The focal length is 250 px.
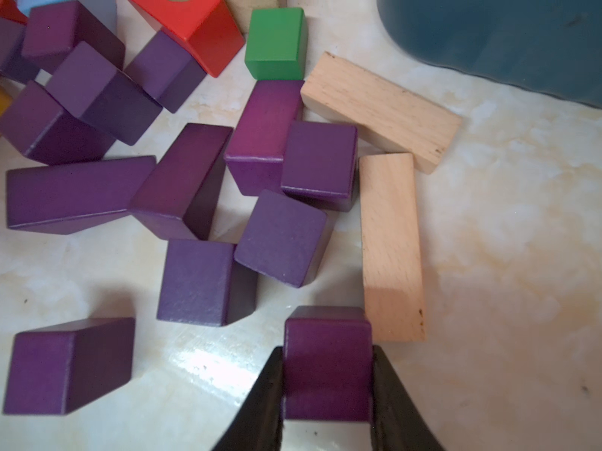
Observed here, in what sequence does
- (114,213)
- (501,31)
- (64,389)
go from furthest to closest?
(114,213), (64,389), (501,31)

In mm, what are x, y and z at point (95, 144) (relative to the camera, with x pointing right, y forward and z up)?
(-115, 154, 43)

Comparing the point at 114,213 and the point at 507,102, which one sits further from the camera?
the point at 114,213

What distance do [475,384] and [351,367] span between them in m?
0.065

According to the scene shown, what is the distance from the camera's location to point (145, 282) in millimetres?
144

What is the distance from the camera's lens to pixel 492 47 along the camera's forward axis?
9.8cm

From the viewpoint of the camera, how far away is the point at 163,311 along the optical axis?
10.7 cm

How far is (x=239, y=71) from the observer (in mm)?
152

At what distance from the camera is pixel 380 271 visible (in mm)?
105

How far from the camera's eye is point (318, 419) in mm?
85

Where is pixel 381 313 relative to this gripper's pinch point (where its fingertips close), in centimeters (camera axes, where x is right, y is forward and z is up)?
(2.4, 0.7, 1.4)

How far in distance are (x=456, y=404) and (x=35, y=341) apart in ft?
0.583

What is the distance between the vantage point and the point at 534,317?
0.103 m

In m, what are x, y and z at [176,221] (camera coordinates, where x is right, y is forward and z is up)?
(-0.056, 0.120, 0.002)

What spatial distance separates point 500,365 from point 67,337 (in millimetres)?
182

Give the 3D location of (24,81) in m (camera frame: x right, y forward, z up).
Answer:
(-0.179, 0.180, 0.087)

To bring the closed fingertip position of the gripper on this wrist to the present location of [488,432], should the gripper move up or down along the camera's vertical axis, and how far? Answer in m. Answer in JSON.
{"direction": "down", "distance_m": 0.033}

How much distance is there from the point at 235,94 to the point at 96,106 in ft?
0.219

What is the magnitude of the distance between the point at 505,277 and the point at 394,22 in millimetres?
123

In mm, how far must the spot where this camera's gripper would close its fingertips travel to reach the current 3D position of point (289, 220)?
52

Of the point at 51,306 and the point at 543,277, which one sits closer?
the point at 543,277

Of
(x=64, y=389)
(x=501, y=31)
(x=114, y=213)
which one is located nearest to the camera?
(x=501, y=31)

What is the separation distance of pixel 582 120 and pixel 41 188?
0.269 metres

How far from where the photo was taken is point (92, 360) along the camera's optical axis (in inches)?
4.75

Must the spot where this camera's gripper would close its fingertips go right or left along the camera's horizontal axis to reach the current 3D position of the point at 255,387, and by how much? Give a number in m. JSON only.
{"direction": "left", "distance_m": 0.023}

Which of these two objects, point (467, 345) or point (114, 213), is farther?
point (114, 213)

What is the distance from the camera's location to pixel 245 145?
119 mm
